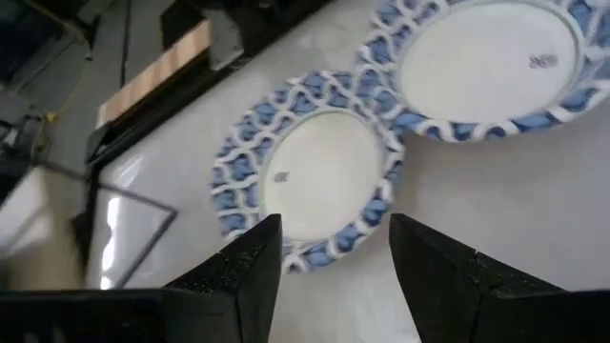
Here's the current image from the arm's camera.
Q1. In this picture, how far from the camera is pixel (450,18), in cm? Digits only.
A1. 29.4

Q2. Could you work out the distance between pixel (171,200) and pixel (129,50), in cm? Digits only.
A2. 275.2

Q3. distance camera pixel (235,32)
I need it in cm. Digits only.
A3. 44.1

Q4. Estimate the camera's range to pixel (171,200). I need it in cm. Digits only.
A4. 40.9

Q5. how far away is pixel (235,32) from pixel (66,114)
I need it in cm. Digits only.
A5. 301.2

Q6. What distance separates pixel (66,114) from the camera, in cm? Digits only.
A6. 266.5

